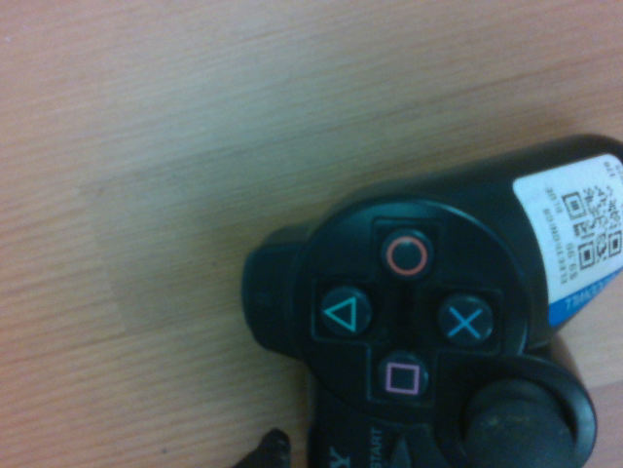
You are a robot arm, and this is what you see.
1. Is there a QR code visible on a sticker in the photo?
Yes, there is
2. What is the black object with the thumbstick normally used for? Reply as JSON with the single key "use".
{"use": "playing video games"}
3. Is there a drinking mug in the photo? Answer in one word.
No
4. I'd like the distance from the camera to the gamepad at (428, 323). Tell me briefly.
0.110 meters, roughly.
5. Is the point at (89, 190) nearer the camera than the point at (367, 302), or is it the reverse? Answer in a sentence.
The point at (367, 302) is closest.
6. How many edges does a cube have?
Twelve edges
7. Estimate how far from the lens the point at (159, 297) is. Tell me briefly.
Roughly 0.152 meters from the viewpoint.
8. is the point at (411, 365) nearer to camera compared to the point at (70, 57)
yes
